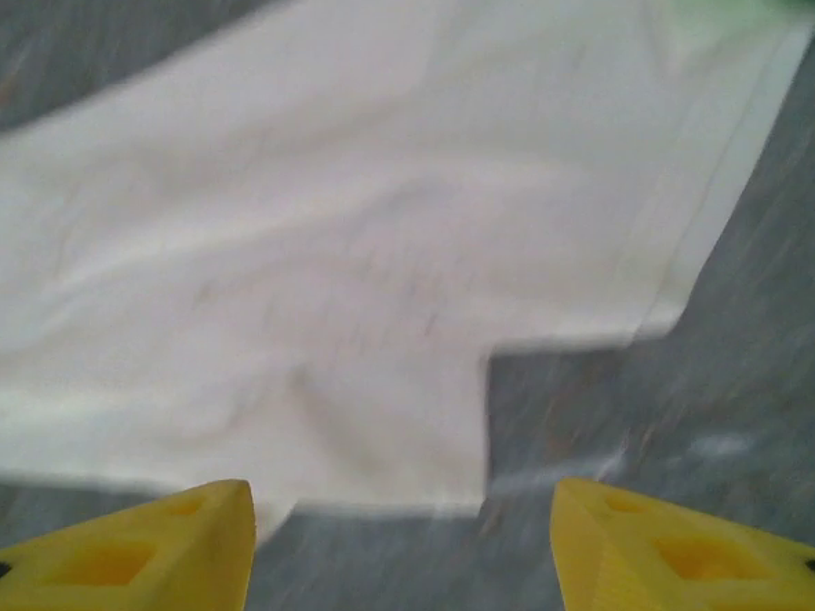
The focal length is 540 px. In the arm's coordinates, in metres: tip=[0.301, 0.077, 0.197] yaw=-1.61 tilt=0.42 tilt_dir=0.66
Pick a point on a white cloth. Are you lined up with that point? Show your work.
White cloth: at (254, 264)
Spot straight below the gripper: (503, 324)
Offset right in the picture ≈ -0.135 m
Offset up in the picture ≈ 0.028 m
Picture right, in the arm's axes = (cos(yaw), sin(yaw)) = (cos(-1.61), sin(-1.61)) = (-0.039, -0.999)
Picture up, in the arm's axes = (-sin(yaw), cos(yaw)) = (0.999, -0.039)
Move = offset right × picture right + offset up × picture up = -0.135 × (-0.039, -0.999) + 0.028 × (0.999, -0.039) = (0.033, 0.134) m
Target = tip + move = (0.301, 0.077) + (0.033, 0.134) = (0.334, 0.211) m
Distance to move = √(0.033² + 0.134²) = 0.138 m
Lined up (within 0.02 m)? 0.138 ≥ 0.02, so no
